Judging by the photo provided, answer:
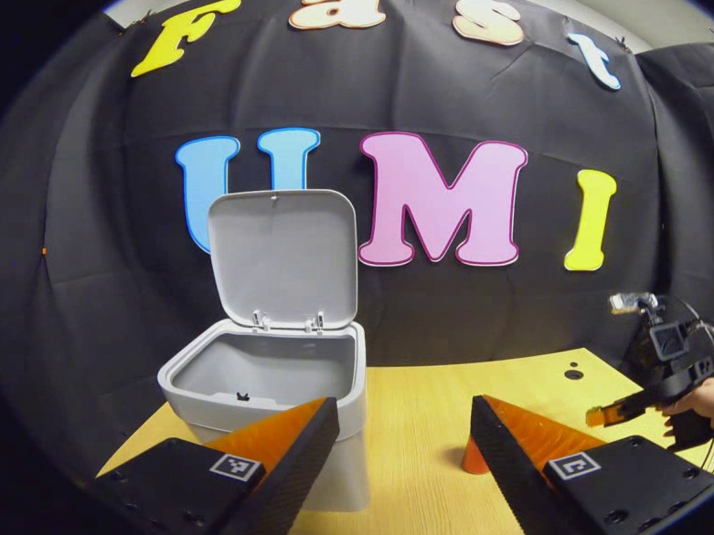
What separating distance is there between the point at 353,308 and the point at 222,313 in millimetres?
446

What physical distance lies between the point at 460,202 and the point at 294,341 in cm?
44.1

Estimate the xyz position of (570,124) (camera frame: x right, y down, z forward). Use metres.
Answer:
(0.493, -0.401, 0.482)

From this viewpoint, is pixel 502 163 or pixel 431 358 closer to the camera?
pixel 502 163

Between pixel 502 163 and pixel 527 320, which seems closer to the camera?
pixel 502 163

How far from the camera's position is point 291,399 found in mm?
459

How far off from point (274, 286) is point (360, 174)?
0.319m

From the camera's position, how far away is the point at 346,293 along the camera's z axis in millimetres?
386

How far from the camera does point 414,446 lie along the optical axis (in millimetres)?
434

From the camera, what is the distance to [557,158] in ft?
1.685

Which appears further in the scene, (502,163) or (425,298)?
(425,298)

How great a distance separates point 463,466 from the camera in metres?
0.354

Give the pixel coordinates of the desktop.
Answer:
(422, 497)

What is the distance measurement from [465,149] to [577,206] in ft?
1.071

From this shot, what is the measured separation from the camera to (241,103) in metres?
0.510

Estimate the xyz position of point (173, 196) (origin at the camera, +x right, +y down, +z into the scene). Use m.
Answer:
(-0.440, -0.183, 0.571)

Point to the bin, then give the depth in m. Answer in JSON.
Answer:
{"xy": [267, 387], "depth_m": 0.453}

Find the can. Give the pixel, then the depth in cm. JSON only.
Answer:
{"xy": [474, 457], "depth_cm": 33.0}

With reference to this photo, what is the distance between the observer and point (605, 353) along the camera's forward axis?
68.2 centimetres

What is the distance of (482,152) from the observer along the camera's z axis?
1.732ft
